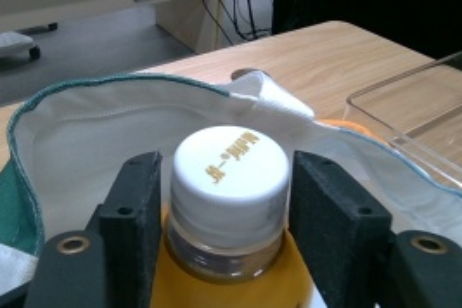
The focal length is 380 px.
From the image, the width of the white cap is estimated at 2.7 cm.
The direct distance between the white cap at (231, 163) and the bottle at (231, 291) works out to 3.1 cm.
